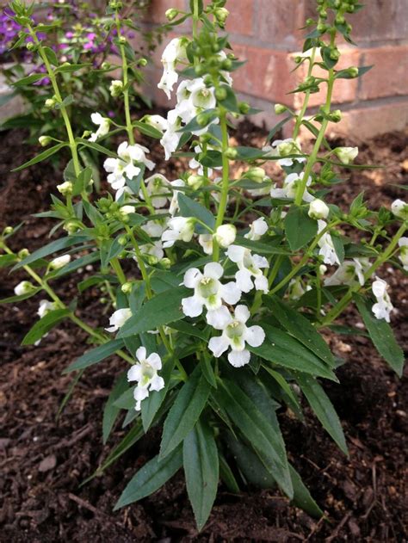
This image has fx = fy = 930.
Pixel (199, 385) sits 532 millimeters from the camera.
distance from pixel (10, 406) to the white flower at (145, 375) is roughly 251 millimeters
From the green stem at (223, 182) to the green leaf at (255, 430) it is 152 millimeters.
